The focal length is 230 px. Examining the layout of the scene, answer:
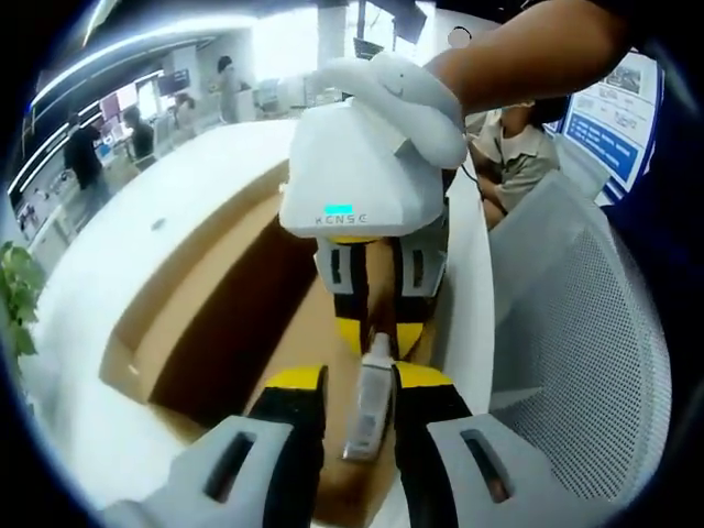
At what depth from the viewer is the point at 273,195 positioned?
31.8cm

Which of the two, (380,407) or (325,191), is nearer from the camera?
(325,191)

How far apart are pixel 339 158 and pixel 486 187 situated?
2.939 ft

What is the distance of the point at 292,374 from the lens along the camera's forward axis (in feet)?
0.305

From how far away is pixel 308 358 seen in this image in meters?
0.200

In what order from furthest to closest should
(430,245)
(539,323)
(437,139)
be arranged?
1. (539,323)
2. (430,245)
3. (437,139)

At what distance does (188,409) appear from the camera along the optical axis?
0.112 meters

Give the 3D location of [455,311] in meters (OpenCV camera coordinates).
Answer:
(0.107, 0.056, 0.241)

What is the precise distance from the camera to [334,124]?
7.8 cm

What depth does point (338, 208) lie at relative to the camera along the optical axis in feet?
0.258

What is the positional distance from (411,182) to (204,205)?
0.453m

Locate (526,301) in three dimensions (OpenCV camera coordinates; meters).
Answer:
(0.199, 0.048, 0.224)

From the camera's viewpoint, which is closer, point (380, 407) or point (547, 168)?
point (380, 407)

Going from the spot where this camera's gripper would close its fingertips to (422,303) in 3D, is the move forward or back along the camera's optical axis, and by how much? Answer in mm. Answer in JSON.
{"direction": "forward", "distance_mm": 34}

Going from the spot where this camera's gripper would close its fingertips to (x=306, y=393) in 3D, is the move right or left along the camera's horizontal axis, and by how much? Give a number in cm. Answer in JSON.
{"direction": "left", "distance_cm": 1.9}

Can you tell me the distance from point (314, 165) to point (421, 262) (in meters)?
0.096

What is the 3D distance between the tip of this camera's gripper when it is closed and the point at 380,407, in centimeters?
6.4

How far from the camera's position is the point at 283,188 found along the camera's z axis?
0.997 ft

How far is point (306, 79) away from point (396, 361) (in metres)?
5.078

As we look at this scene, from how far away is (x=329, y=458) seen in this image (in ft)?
0.454

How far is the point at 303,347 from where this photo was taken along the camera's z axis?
0.208m

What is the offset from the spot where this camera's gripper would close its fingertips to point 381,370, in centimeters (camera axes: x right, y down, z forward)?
(1.9, 3.4, 4.3)

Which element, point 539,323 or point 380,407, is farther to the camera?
point 539,323

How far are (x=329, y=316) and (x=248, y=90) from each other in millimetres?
4328

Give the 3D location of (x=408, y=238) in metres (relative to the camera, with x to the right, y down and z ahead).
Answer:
(0.030, -0.015, 0.144)

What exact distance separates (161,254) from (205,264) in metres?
0.141

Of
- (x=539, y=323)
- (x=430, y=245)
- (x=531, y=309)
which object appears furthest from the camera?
(x=531, y=309)
